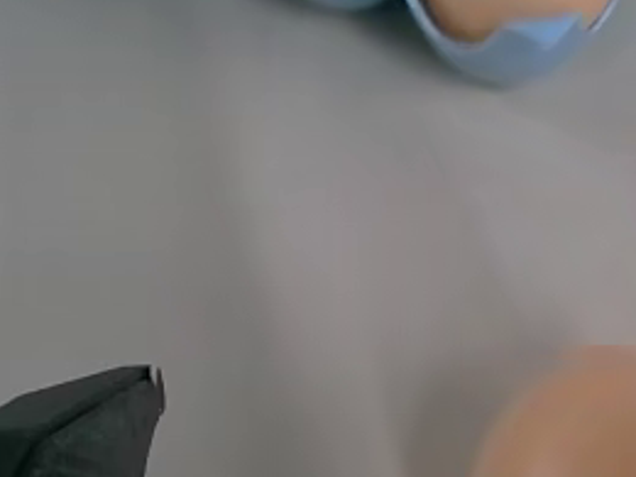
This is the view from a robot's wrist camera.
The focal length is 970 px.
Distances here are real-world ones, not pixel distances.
As the crow flies, pixel [546, 253] to pixel [370, 426] is 5.3 cm.
Pixel [399, 223] sits 20.6 cm from the camera.
The distance from the camera to pixel [314, 231] is 20.8 cm.
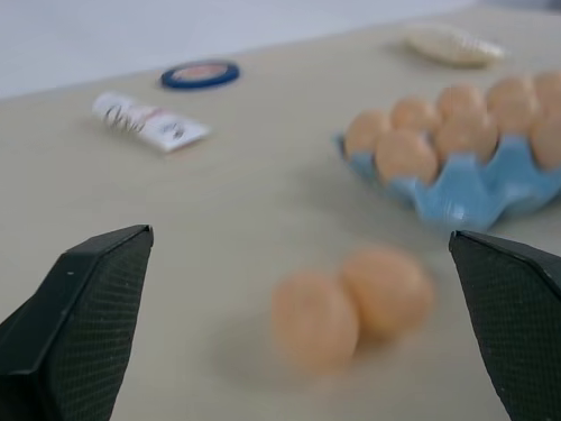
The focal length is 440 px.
As the crow flies, pixel [94, 408] to pixel [64, 358] is 1.4 cm.
Pixel [79, 249] sits 7.8 cm from the camera.
The distance from the camera to pixel [94, 408] is 7.0 cm.
